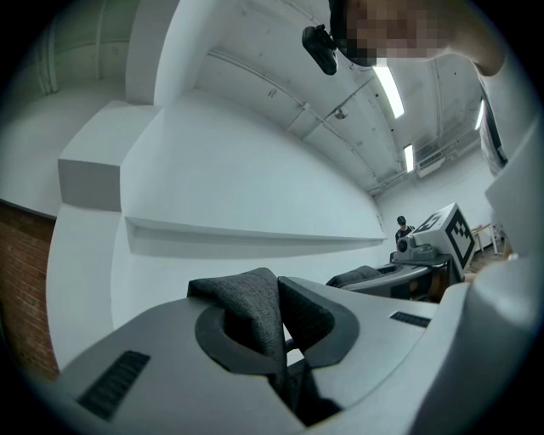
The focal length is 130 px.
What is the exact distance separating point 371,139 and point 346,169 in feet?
2.995

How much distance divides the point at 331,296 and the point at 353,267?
2006mm

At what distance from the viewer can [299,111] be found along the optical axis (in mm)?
1578

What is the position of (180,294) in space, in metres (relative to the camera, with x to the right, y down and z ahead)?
(-0.483, 0.411, 0.535)

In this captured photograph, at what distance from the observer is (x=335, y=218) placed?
58.84 inches

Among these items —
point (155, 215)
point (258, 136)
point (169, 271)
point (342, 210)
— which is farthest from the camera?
point (342, 210)

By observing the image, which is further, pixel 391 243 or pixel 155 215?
pixel 391 243

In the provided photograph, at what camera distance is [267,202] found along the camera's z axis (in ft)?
3.117

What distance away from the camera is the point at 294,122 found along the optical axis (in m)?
1.705

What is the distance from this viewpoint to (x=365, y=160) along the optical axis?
2.684 m

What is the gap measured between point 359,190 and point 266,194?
324.1 cm

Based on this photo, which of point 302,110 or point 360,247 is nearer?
point 302,110

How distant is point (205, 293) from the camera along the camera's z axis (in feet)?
0.221

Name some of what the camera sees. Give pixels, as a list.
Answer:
- folded fabric (255,310)

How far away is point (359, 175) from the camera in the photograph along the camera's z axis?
9.956ft

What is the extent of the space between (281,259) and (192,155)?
0.994 m

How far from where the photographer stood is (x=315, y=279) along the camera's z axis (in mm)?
1103

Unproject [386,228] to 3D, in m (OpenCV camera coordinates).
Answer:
(3.986, 0.391, 3.619)
